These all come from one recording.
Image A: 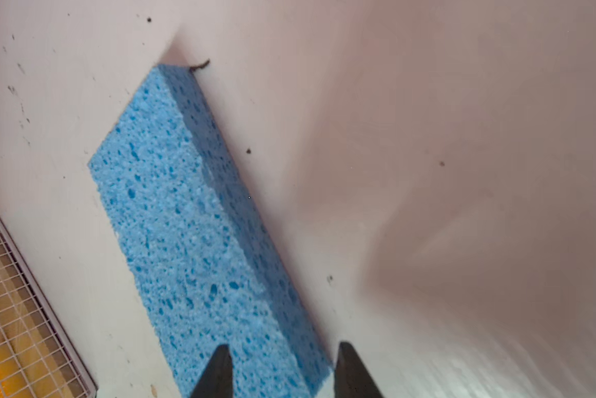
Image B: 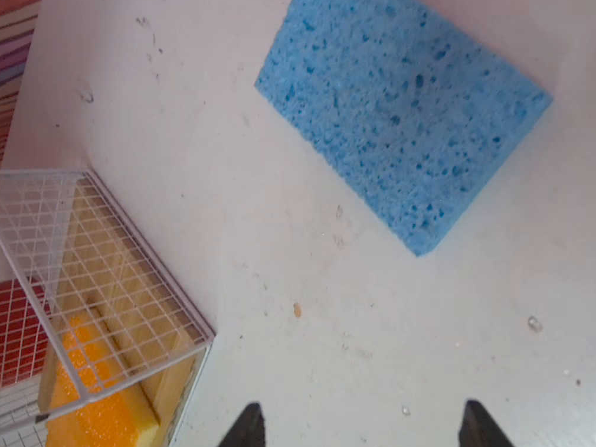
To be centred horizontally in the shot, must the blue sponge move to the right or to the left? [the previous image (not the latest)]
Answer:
right
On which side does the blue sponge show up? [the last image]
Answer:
right
